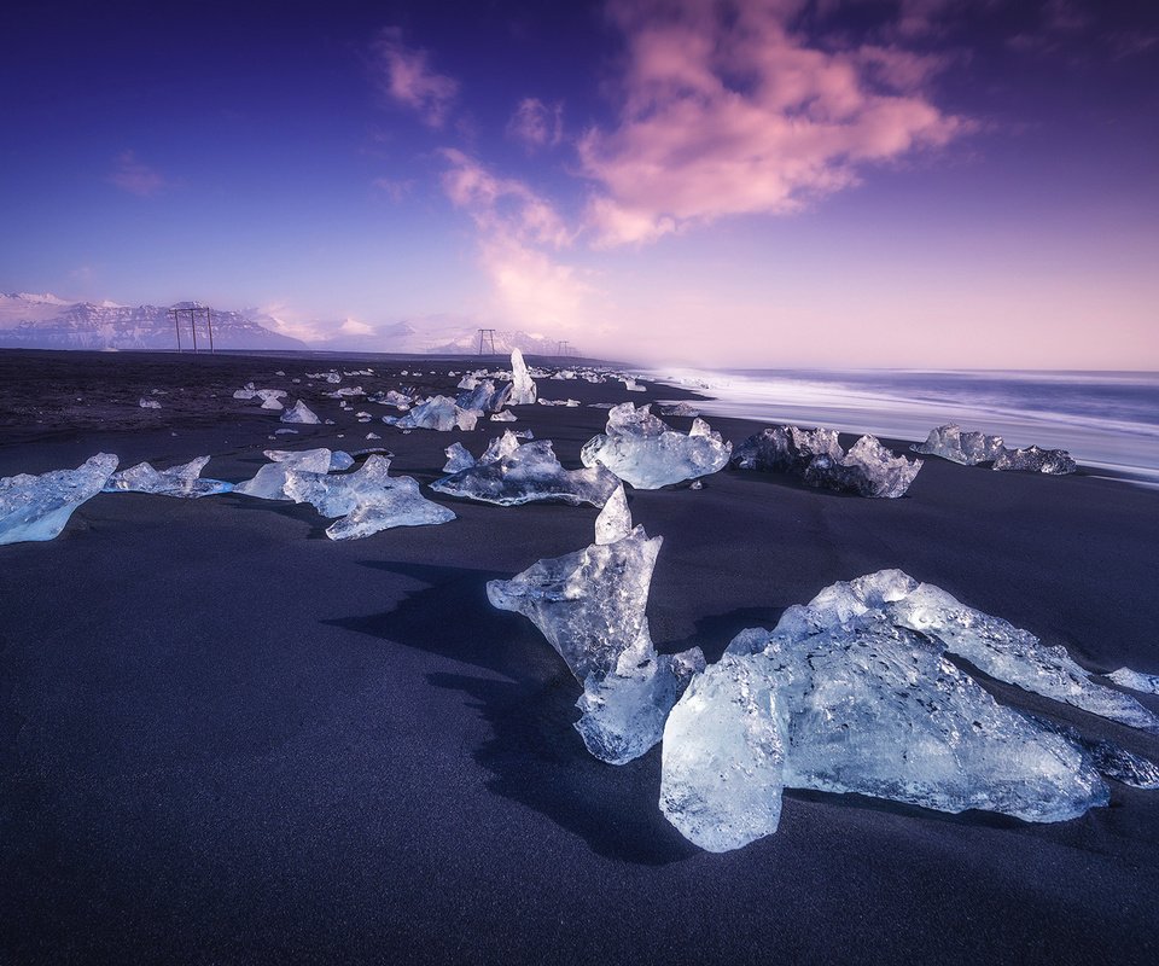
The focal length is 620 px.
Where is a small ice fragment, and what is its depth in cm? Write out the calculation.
Position in the image: (523, 476)
Edges: (436, 481), (615, 483)
Size in pixels = √((615 − 436)² + (483 − 481)²) = 179 px
True size ≈ 86.8 cm
Depth = focal length × true size / size in pixels = 620 × 86.8 / 179 = 300.6 cm
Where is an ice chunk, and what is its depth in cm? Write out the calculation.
Position in the image: (605, 640)
Edges: (569, 556), (651, 746)
Size in pixels = √((651 − 569)² + (746 − 556)²) = 207 px
True size ≈ 53.0 cm
Depth = focal length × true size / size in pixels = 620 × 53.0 / 207 = 158.7 cm
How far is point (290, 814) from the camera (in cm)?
116.7
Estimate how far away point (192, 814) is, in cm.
115.6
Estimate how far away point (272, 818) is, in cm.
115.5
